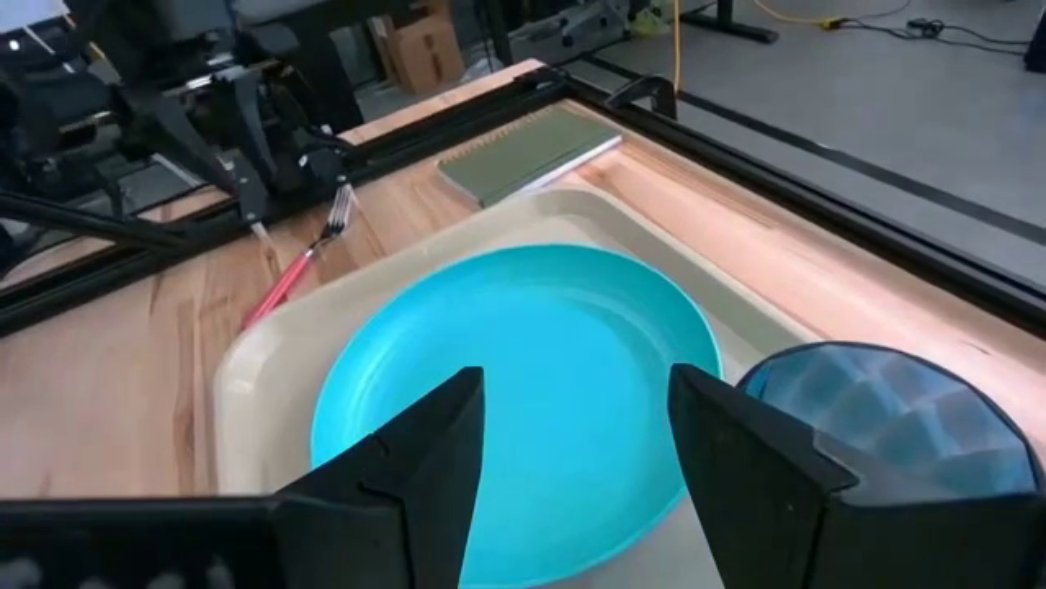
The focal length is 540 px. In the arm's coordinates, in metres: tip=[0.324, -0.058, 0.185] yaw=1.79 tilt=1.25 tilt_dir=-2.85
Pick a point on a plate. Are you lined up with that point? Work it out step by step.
Plate: pixel (576, 324)
Going straight down, the gripper lands: below the image
Gap right in the image ≈ -0.018 m
Gap up in the image ≈ 0.213 m
Image right, in the arm's axes = (cos(yaw), sin(yaw)) = (cos(1.79), sin(1.79)) = (-0.217, 0.976)
Image up, in the arm's axes = (-sin(yaw), cos(yaw)) = (-0.976, -0.217)
Move = gap right · image right + gap up · image up = -0.018 · (-0.217, 0.976) + 0.213 · (-0.976, -0.217) = (-0.204, -0.064) m
Target = tip + move = (0.324, -0.058) + (-0.204, -0.064) = (0.120, -0.122) m
Length of the move = √((-0.204)² + (-0.064)²) = 0.214 m
Lined up (within 0.02 m)? 0.214 ≥ 0.02, so no
